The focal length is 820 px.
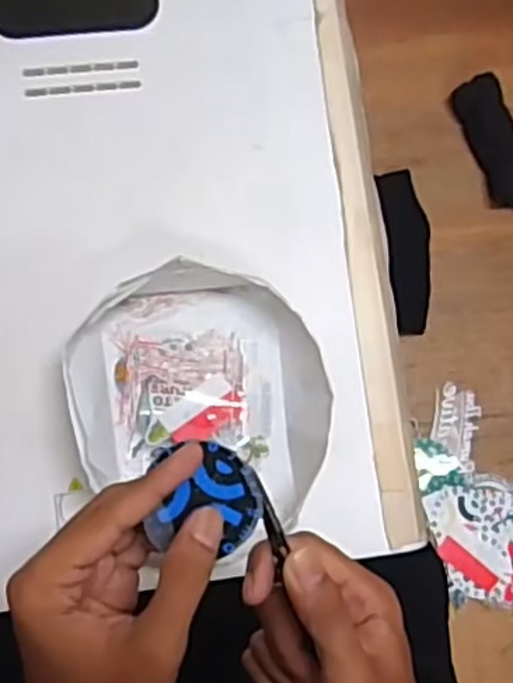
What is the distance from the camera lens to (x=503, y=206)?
812 millimetres

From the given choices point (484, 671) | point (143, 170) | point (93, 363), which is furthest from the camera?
point (484, 671)

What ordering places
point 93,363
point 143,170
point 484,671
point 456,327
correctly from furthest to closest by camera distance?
point 456,327
point 484,671
point 143,170
point 93,363

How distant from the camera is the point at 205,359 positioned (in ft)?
1.876

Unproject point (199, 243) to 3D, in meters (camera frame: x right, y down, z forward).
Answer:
(-0.041, -0.069, 0.598)

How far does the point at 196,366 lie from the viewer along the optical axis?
22.39 inches

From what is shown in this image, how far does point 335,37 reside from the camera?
2.119 feet

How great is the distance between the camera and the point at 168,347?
57.3 centimetres

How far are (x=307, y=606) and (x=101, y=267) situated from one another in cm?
32.5

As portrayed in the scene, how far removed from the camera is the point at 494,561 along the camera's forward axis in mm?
732

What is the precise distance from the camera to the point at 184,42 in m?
0.628

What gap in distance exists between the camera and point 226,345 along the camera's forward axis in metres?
0.577

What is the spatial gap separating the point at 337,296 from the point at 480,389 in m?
0.248

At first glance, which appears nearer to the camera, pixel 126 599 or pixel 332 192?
pixel 126 599

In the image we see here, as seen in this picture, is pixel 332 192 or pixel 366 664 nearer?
pixel 366 664

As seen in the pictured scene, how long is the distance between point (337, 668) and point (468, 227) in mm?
545

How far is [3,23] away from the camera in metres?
0.622

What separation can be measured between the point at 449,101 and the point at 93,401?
0.504 metres

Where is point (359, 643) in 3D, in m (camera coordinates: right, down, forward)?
(0.048, 0.141, 0.369)

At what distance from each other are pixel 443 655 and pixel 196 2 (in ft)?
1.841

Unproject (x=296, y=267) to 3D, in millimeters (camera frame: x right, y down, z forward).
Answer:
(29, -52, 595)

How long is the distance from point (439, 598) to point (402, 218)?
0.352 m

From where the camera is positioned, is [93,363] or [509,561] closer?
[93,363]
